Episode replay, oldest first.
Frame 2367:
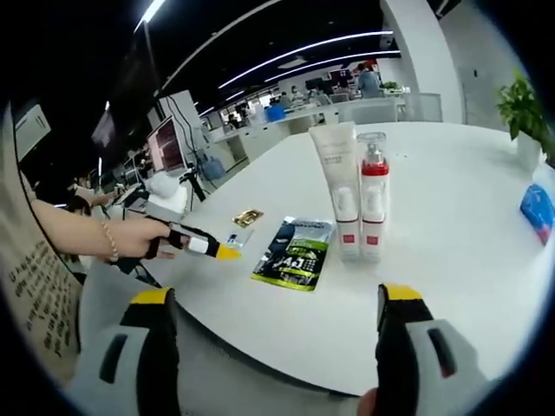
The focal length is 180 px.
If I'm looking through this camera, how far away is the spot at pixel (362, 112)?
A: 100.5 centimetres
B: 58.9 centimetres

A

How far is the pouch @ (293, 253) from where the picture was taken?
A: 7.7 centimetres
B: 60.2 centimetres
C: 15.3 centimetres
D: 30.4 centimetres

D

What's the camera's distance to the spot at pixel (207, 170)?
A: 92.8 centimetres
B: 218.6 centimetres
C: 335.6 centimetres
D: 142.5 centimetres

C

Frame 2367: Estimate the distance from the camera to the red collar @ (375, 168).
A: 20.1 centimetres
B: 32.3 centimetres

A

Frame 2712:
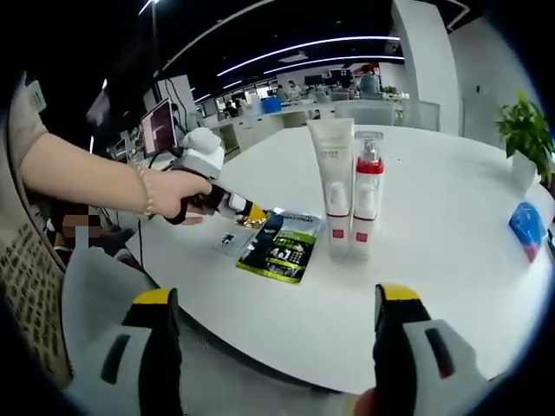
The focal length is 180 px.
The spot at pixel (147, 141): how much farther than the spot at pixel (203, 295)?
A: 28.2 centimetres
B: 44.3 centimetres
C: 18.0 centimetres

B

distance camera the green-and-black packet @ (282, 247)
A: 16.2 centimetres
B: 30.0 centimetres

B

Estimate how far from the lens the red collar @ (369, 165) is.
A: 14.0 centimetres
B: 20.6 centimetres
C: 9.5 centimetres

B

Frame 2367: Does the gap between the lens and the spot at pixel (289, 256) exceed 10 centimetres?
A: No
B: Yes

B

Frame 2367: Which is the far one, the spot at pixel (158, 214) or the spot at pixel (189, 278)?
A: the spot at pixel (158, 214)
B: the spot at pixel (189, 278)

B

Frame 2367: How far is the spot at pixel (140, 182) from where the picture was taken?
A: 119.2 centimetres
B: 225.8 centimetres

A

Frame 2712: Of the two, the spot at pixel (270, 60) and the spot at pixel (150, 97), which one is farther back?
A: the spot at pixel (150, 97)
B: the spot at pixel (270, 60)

B

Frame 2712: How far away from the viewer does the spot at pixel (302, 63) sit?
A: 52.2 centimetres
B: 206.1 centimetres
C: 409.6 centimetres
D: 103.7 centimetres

C

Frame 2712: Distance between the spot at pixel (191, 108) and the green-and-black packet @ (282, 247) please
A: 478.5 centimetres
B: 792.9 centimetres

A

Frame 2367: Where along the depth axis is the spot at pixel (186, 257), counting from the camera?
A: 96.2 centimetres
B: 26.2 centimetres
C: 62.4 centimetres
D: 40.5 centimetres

D

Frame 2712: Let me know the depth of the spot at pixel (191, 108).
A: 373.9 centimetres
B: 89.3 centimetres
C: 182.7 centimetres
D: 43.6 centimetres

A

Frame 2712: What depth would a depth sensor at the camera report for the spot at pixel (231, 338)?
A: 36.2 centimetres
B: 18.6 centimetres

B

